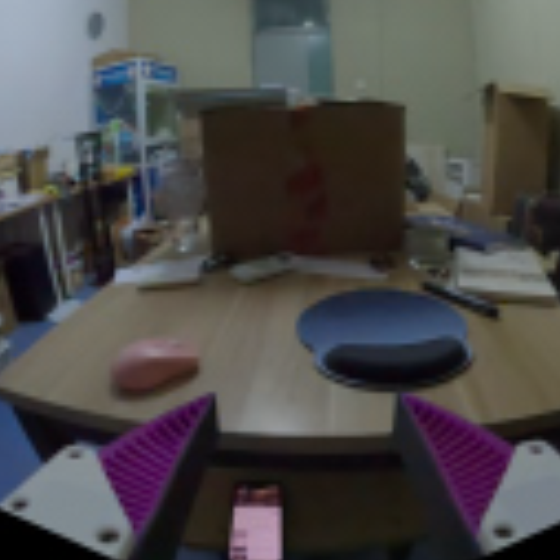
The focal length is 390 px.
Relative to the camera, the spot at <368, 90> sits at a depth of 11.9 feet.
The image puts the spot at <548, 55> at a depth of 5.8 feet.
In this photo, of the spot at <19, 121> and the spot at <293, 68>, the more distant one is the spot at <293, 68>.
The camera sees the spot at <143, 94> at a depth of 10.5 feet.
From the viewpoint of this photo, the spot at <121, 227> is 10.4 feet away.
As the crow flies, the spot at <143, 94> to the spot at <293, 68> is 5.3 feet.
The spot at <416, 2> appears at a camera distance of 10.4 feet.
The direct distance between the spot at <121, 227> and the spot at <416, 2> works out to 12.5 feet.
